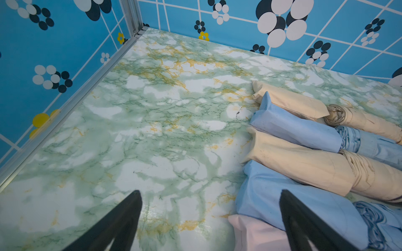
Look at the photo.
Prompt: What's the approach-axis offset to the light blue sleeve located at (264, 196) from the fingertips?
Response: 2.6 inches

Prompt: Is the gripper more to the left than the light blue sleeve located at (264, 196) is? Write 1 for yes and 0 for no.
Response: 1

